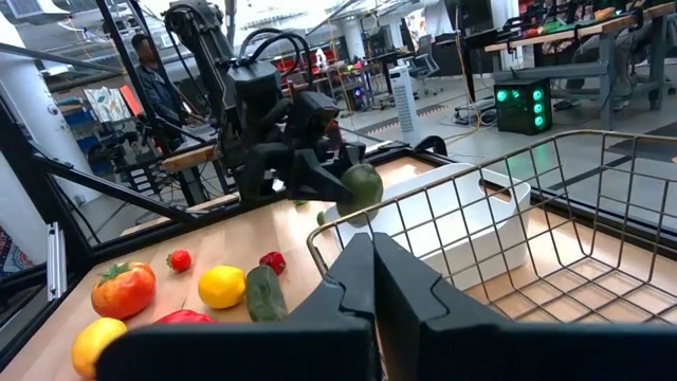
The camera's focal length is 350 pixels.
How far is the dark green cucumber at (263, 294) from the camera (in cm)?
38.1
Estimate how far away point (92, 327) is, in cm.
37.4
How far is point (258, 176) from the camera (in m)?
0.358
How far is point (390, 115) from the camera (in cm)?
436.8
